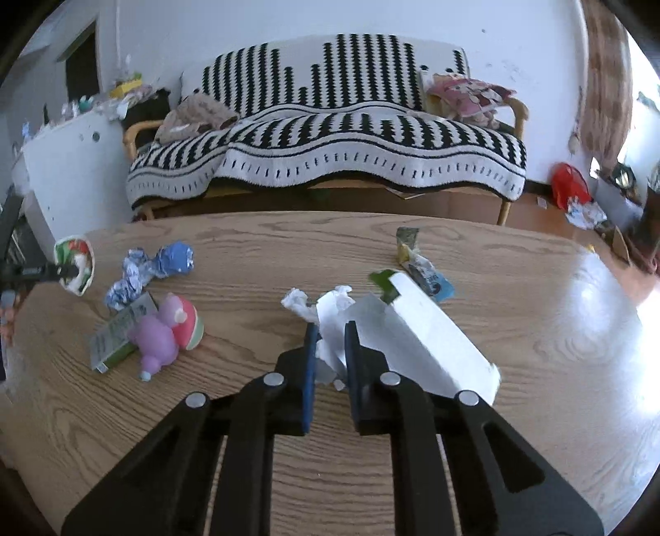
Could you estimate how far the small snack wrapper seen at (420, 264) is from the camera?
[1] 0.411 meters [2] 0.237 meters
[2]
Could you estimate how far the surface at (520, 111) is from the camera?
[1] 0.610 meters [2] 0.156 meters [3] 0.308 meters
[1]
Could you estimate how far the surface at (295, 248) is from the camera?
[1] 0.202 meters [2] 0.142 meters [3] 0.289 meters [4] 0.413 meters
[3]
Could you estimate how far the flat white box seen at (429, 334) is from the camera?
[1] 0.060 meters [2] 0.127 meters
[2]
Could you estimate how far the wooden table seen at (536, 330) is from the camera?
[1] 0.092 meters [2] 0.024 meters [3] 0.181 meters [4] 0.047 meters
[3]
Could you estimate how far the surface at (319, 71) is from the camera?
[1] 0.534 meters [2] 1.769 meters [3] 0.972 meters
[3]
